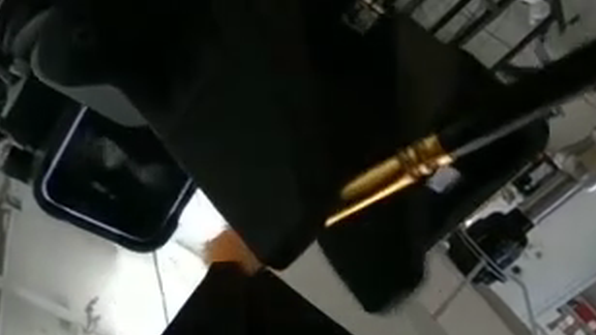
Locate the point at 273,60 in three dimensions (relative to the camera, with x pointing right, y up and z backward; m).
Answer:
(-0.004, 0.017, -0.100)

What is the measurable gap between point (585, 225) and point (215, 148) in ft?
20.24

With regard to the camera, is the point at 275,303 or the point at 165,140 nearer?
the point at 275,303

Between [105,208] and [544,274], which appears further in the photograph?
[544,274]

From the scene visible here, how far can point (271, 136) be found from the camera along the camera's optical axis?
9.7 cm

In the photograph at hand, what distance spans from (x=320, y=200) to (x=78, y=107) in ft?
0.35

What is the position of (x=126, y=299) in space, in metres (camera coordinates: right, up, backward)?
(-1.026, -0.788, -3.622)

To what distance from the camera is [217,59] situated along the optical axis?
0.358ft

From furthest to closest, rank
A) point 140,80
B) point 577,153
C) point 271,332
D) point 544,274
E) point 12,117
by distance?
point 544,274, point 577,153, point 12,117, point 140,80, point 271,332

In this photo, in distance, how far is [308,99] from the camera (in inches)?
3.97

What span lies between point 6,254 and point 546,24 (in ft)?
11.82

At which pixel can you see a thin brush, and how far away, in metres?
(401,177), 0.116 metres

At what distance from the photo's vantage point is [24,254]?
3240 millimetres

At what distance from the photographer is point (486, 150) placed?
198 mm

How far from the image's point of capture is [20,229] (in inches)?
131.63

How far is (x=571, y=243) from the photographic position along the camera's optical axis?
5.83 m

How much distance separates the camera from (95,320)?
10.881ft
